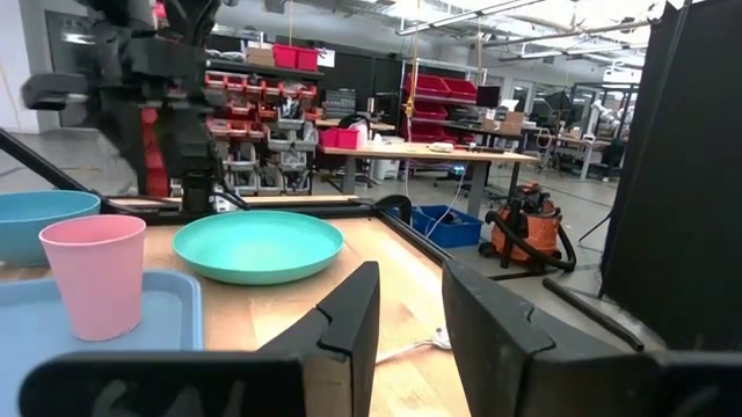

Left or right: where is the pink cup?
left

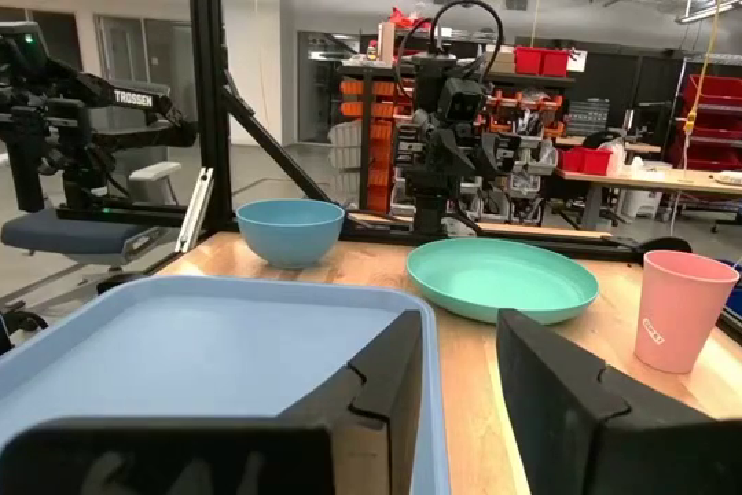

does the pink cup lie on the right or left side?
right

